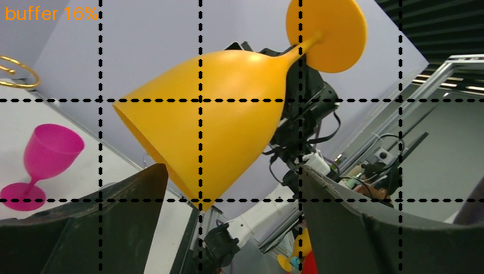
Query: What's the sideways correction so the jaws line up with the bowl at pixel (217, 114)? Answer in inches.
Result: Left by 0.3 inches
